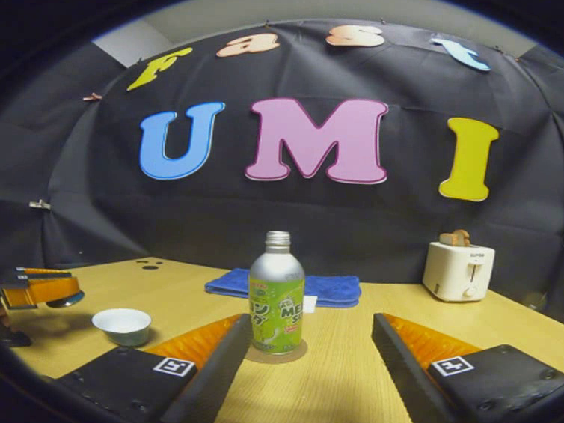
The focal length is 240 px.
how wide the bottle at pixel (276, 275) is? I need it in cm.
6.0cm
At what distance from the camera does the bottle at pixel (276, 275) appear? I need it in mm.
245mm
